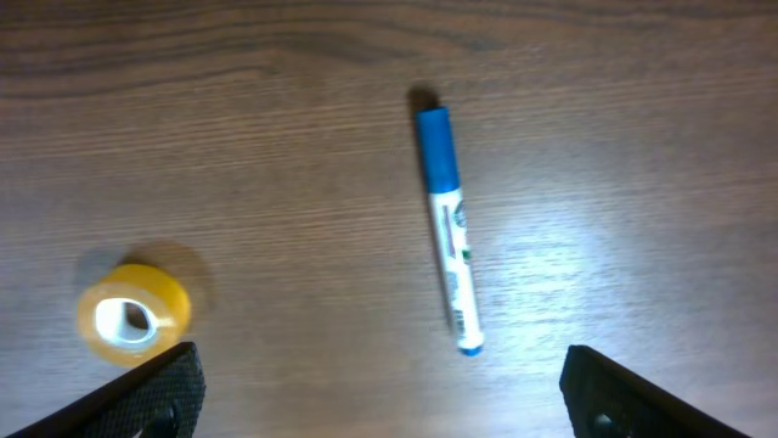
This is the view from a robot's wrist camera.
### If each half of the frame held a separate inventory, which half's inventory, left or right, would contain the roll?
left

### If horizontal pixel positions are counted from the image's left edge, is the roll's value larger or smaller than the gripper's?
smaller

